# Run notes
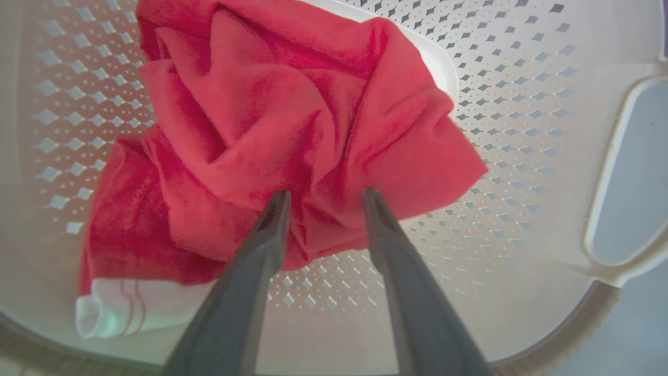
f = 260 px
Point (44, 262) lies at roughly 10 cm from the camera.
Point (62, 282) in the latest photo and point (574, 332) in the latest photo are 25 cm apart.
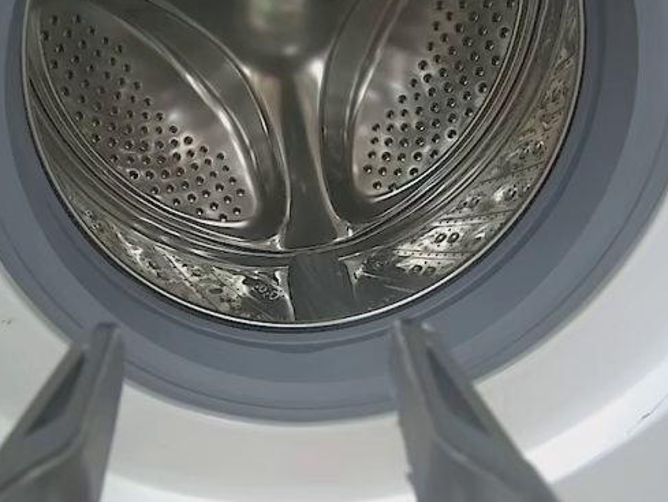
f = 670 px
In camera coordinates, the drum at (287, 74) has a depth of 69 cm.
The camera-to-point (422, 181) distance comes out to 76 cm.
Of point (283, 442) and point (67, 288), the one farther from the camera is point (283, 442).
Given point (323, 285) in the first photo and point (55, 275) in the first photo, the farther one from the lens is point (323, 285) in the first photo.
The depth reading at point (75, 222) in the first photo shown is 12 cm.
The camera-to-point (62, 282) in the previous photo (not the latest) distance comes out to 10 cm.
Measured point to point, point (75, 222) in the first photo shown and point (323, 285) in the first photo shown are 14 cm apart.
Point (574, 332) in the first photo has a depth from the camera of 14 cm.
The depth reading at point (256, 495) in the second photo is 42 cm.
